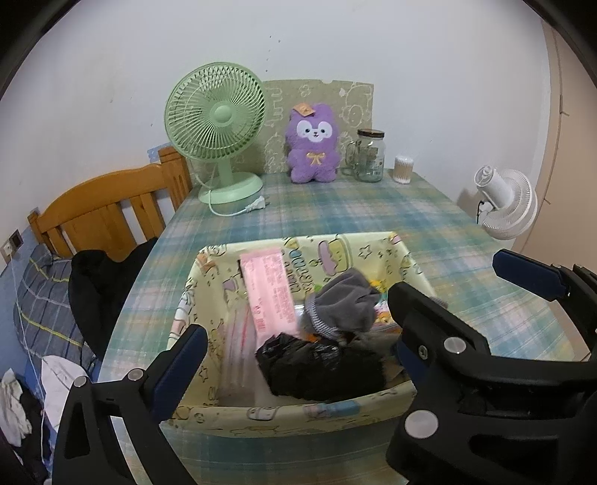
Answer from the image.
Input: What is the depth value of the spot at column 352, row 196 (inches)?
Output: around 19.8 inches
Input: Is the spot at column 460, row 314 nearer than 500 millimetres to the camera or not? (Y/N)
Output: Y
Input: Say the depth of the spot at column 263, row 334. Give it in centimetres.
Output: around 20.0 centimetres
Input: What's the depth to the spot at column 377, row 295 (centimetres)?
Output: around 16.2 centimetres
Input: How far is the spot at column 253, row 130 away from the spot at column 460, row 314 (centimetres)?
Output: around 50.6 centimetres
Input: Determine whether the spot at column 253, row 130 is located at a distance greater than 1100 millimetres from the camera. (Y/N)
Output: N
